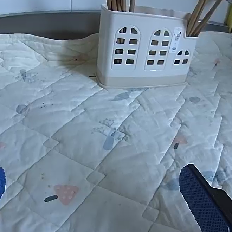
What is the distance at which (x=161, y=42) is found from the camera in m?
0.37

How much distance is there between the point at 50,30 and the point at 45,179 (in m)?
0.32

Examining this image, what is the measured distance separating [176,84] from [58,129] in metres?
0.26

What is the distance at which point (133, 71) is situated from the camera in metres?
0.39

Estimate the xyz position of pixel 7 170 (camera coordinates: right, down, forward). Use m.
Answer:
(-0.125, 0.066, 0.226)

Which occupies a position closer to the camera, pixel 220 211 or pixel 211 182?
pixel 220 211

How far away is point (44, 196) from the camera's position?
0.21 meters

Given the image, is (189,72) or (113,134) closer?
(113,134)

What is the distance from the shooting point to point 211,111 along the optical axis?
37.7cm

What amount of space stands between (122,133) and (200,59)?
37.4 centimetres

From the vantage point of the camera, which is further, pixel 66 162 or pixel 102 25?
pixel 102 25

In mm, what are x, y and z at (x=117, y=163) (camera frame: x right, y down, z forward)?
(3, 58, 261)

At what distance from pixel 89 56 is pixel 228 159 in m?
0.35

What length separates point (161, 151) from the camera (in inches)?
11.24

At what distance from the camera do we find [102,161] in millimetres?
260

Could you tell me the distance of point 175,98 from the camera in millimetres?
395

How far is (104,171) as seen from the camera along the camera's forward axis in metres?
0.25
